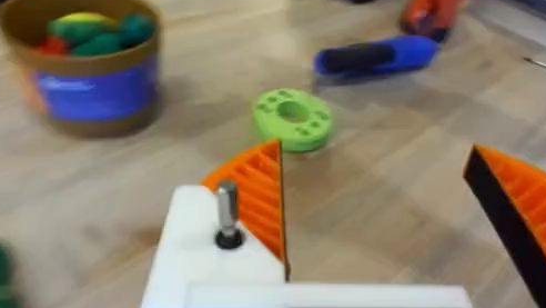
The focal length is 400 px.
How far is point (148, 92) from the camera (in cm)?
38.6
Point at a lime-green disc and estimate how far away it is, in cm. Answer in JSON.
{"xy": [290, 113], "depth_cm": 46.0}
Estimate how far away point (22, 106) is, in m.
0.406
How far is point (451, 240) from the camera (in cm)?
37.2
